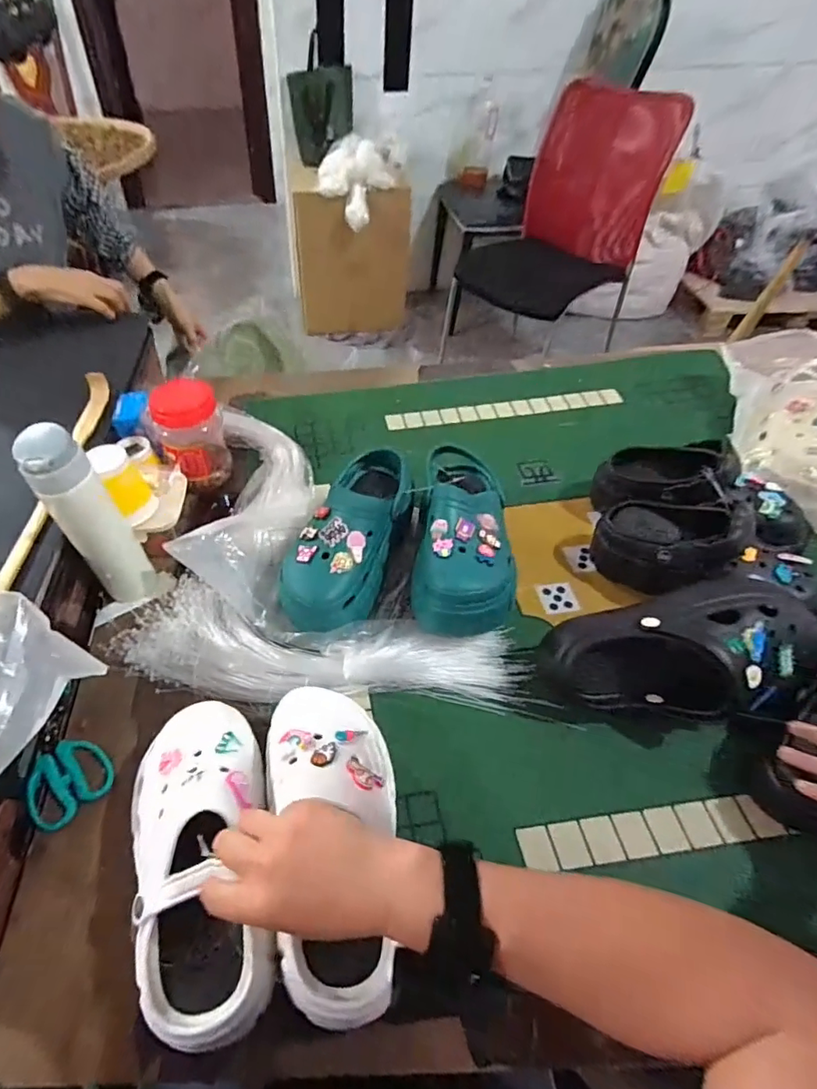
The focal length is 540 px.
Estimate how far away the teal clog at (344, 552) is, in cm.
65.1
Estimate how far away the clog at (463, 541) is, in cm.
64.9
